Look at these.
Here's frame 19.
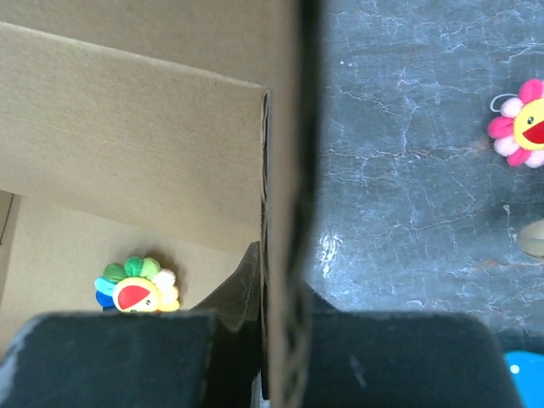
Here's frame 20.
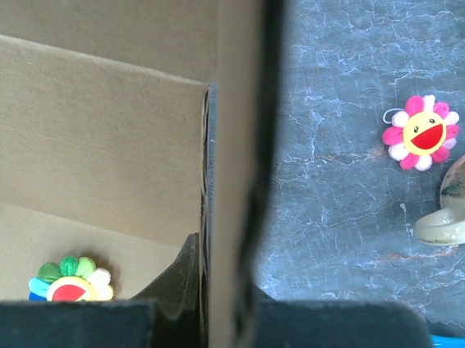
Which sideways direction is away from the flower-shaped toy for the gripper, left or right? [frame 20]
left

